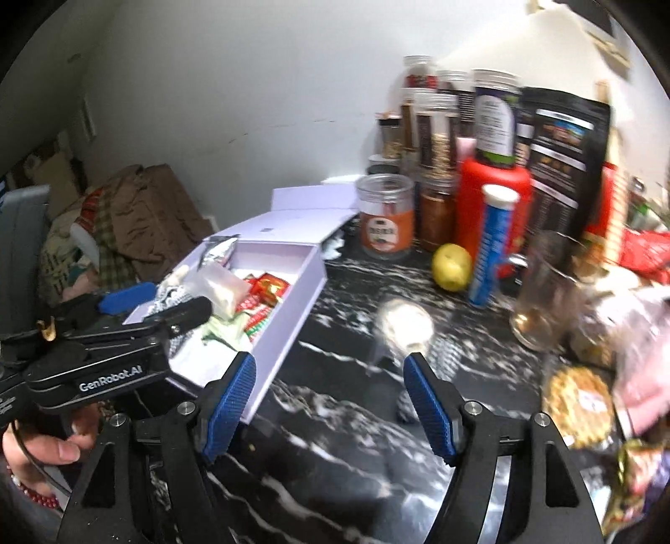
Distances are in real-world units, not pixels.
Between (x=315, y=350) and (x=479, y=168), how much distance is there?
0.28 metres

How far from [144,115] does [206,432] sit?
124.6 centimetres

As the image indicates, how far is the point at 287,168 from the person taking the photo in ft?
2.06

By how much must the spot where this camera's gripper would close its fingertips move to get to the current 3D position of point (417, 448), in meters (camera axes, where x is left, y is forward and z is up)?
(-0.073, 0.049, -0.102)

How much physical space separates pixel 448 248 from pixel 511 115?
186mm

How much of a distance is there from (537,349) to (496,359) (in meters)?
0.06

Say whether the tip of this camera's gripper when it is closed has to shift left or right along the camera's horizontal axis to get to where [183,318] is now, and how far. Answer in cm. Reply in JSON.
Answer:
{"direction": "left", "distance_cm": 8.9}

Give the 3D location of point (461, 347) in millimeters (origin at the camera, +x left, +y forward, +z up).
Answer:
(-141, 246, -66)

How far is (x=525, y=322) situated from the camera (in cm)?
22.2

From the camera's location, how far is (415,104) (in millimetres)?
267

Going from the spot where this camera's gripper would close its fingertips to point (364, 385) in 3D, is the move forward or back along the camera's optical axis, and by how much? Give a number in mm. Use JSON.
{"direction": "forward", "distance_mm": 108}

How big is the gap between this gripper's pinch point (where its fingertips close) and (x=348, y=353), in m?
0.15

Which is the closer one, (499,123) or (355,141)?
(499,123)

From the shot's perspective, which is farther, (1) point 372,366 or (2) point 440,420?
(1) point 372,366

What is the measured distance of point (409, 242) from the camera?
37.2 cm

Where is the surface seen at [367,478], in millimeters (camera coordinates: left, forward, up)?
(-30, 166, -157)

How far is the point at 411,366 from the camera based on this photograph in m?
0.10

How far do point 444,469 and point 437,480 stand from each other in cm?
1.2

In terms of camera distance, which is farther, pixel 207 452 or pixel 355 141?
pixel 355 141

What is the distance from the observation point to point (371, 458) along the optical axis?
0.18 m

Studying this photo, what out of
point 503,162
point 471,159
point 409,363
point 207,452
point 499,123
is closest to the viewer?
point 207,452

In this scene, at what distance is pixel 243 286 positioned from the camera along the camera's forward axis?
327mm

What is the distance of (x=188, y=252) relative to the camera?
0.83 m

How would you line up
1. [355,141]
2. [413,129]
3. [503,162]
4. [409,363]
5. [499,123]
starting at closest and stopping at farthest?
[409,363] → [499,123] → [503,162] → [413,129] → [355,141]

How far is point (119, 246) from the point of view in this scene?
0.60m

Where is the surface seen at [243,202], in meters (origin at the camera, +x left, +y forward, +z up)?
(0.285, 0.787, 0.276)

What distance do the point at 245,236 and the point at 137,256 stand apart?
0.56m
